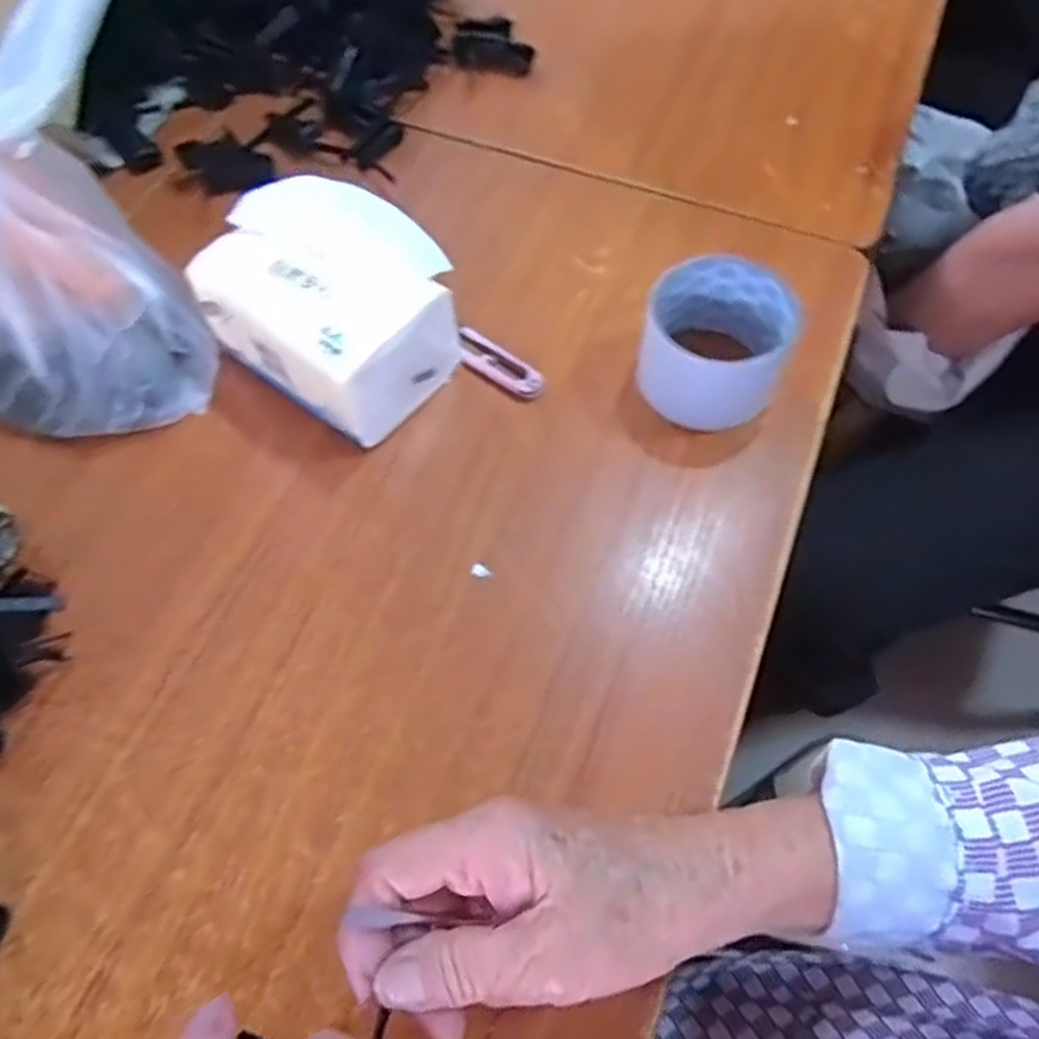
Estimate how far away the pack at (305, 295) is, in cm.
45.9
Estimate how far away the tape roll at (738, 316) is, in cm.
46.3
